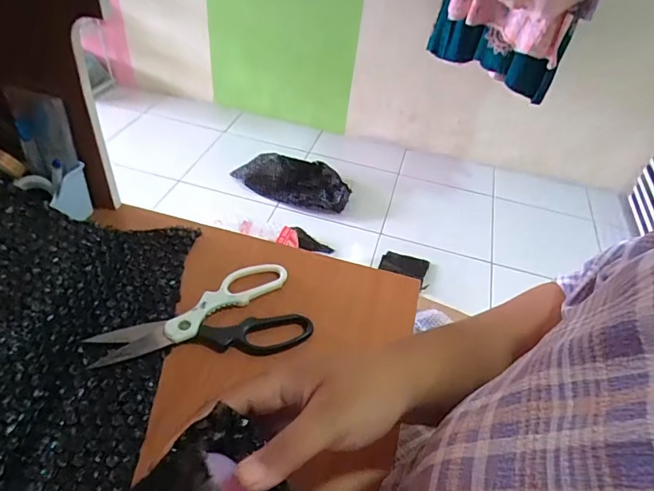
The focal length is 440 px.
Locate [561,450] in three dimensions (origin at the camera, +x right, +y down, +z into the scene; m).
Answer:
(0.096, 0.084, 0.181)

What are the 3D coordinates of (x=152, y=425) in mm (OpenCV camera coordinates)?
(-140, 144, 355)

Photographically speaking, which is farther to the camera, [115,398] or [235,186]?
[235,186]

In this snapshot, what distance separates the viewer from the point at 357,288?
0.481 m

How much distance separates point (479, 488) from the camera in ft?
0.658

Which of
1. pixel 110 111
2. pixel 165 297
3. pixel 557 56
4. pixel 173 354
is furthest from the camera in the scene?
pixel 110 111

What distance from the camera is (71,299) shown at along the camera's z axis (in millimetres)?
425

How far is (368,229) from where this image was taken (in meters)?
1.622

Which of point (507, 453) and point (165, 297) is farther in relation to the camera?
point (165, 297)

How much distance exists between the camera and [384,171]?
6.262ft

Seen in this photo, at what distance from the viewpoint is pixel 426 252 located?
1.564 metres

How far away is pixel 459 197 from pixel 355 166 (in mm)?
453

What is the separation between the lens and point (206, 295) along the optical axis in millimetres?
439

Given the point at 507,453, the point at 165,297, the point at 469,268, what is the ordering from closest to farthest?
the point at 507,453 → the point at 165,297 → the point at 469,268

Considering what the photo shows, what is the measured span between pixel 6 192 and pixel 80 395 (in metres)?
0.199

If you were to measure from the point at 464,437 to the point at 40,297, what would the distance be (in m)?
0.389

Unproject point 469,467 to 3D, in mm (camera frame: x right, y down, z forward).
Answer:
(68, 106, 212)

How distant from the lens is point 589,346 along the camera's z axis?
0.658ft

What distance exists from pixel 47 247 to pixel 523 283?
145.1cm

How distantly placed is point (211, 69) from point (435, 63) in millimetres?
1087

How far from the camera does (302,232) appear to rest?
1.554 m

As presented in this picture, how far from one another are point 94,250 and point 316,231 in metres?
1.124

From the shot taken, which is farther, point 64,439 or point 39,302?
point 39,302
